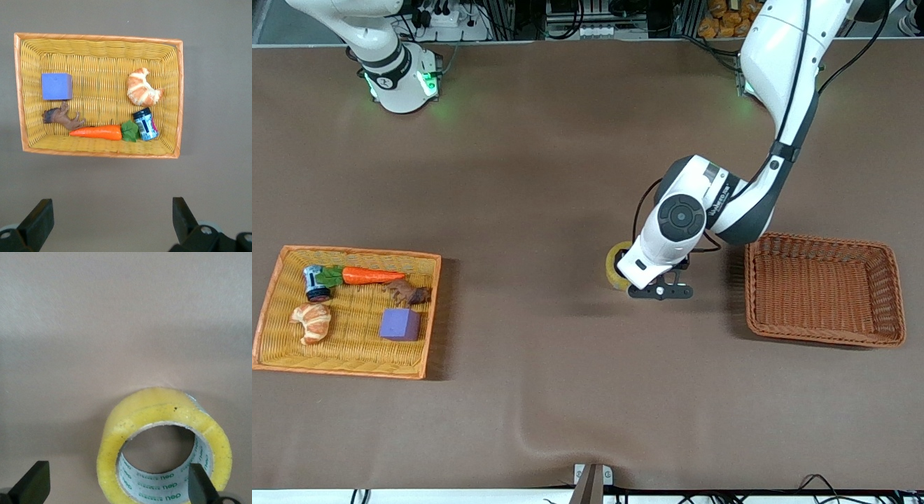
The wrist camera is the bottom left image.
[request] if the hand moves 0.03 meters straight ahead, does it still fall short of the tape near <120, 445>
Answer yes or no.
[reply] No.
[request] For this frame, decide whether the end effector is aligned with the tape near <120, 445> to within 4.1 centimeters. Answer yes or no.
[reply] Yes.
